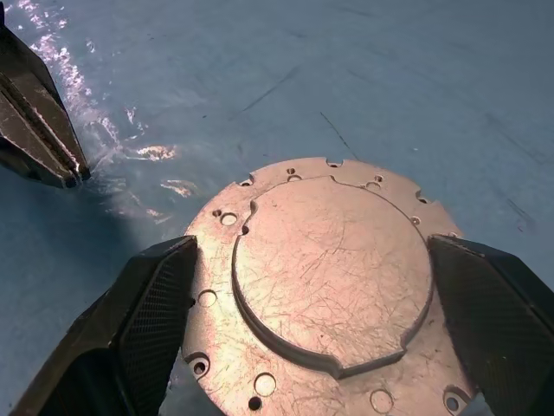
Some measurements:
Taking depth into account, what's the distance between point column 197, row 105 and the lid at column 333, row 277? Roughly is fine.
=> 15cm or so.
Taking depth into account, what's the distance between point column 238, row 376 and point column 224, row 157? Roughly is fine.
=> 12cm or so.
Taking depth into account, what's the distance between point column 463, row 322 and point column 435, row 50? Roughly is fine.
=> 23cm or so.
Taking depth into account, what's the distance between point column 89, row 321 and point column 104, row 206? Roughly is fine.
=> 11cm or so.
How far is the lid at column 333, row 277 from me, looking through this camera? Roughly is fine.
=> It's roughly 9cm from the lens.
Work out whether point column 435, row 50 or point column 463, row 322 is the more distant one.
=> Point column 435, row 50 sits farther back.
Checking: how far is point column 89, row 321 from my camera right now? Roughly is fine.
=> It's 6cm away.
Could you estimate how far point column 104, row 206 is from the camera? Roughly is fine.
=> I'd say 16cm.
